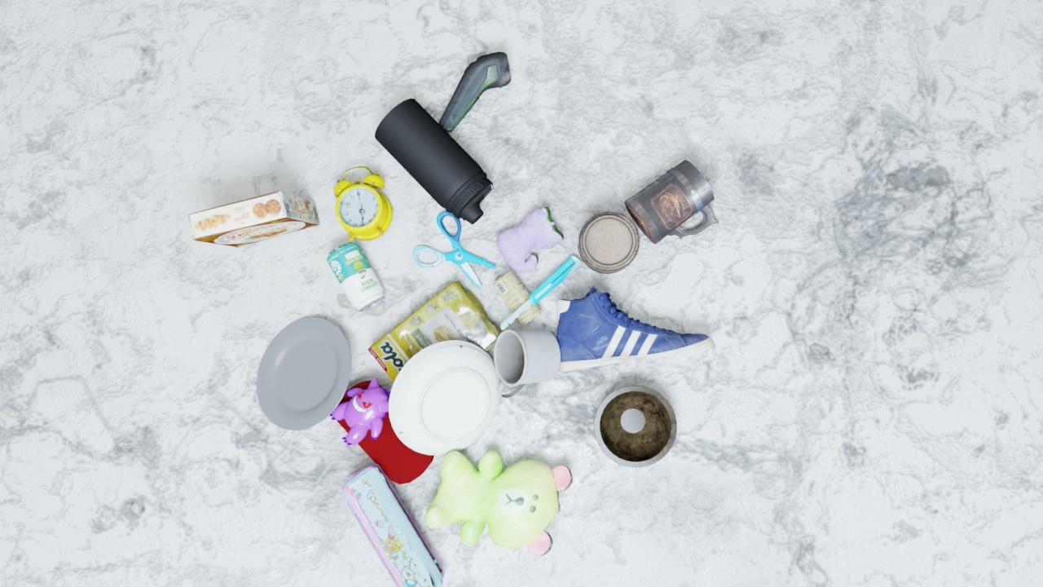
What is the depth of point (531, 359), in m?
1.090
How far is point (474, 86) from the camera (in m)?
1.130
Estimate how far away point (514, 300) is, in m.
1.134
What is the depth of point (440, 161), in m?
1.096
